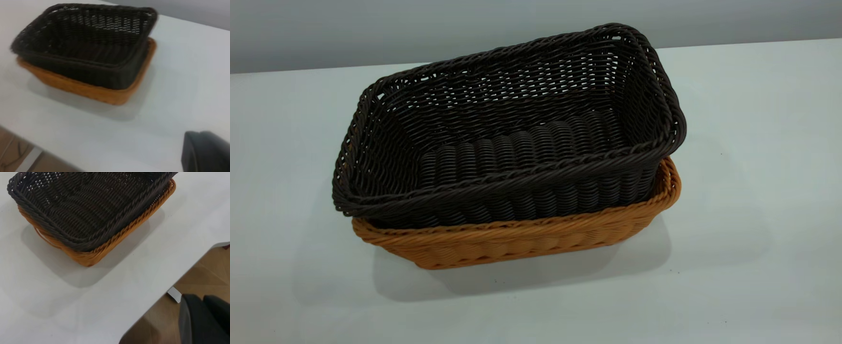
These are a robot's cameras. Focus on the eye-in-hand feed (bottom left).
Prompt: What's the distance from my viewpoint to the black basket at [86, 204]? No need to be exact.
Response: 51 cm

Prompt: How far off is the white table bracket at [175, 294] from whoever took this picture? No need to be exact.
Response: 137 cm

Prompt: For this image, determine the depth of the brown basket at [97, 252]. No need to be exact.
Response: 38 cm

